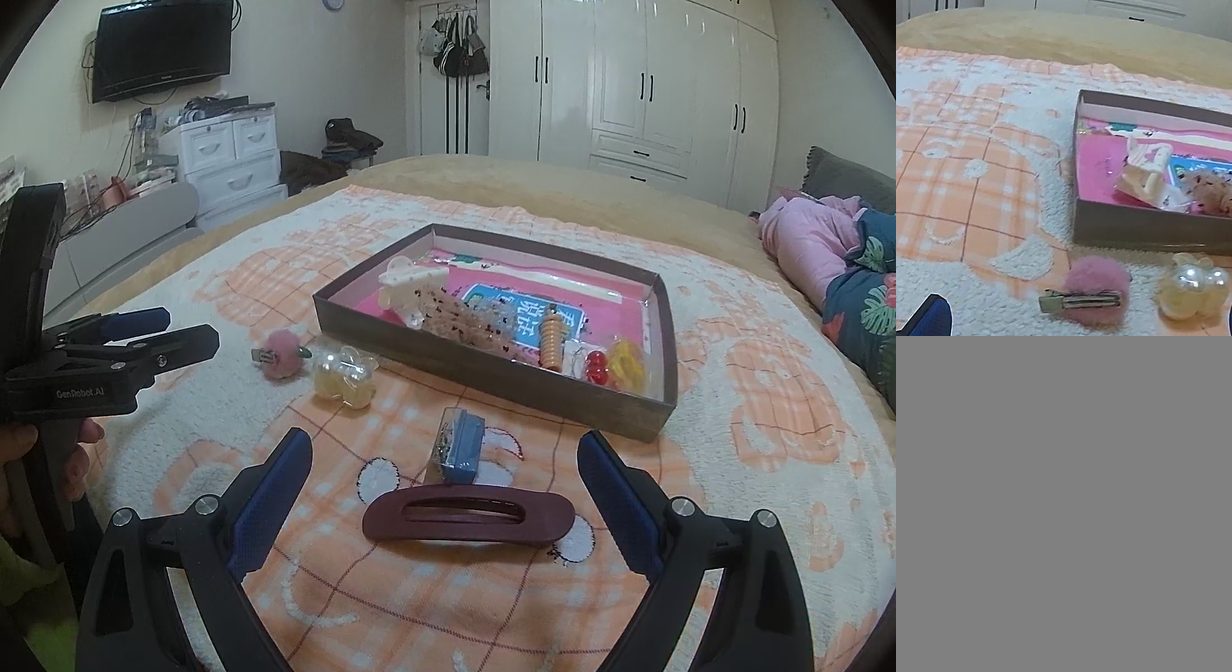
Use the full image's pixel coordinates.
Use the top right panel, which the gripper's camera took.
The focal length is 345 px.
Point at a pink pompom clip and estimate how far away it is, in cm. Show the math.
Pixel: (1092, 298)
Edges: (1077, 322), (1098, 256)
Size in pixels = sqrt((1098 - 1077)**2 + (322 - 256)**2) = 69 px
Real size ~ 3.9 cm
Distance from the camera = focal length * real size / size in pixels = 345 * 3.9 / 69 = 19.5 cm
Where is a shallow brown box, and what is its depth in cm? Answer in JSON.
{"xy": [1212, 240], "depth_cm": 25.0}
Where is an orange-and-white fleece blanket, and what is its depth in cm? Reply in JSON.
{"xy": [922, 195], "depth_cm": 25.9}
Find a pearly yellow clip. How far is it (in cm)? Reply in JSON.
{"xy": [1192, 293], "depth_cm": 19.0}
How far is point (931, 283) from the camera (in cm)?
19.2
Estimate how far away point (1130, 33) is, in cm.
115.5
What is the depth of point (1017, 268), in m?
0.220
